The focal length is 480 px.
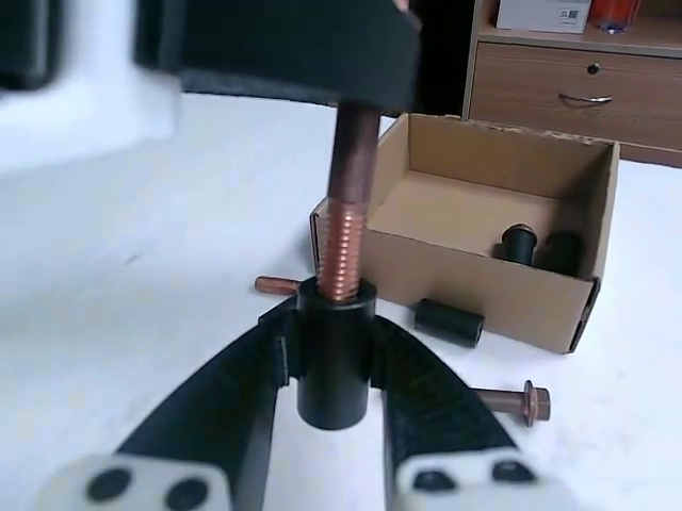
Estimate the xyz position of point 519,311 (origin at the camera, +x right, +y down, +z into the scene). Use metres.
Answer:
(0.087, 0.029, 0.247)

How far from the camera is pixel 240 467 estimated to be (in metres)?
0.078

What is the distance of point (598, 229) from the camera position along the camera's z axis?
0.262 meters

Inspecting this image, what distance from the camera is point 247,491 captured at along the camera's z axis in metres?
0.083

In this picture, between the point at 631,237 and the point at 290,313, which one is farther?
the point at 631,237

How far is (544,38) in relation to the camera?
3.251 ft

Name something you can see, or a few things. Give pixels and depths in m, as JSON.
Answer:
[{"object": "black sleeve", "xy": [334, 367], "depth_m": 0.125}]

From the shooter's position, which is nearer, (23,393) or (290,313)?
(290,313)

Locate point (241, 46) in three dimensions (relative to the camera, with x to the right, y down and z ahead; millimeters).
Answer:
(-17, -32, 73)

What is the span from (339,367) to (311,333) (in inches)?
0.46

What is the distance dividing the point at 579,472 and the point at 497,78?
1019 mm

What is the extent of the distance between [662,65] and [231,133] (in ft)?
2.821

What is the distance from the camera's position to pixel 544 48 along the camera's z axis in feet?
3.258

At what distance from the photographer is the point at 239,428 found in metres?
0.087

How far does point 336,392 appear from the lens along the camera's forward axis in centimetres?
12.8

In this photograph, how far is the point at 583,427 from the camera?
219 millimetres

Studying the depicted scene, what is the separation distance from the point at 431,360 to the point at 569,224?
0.266 metres

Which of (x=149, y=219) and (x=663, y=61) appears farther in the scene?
(x=663, y=61)
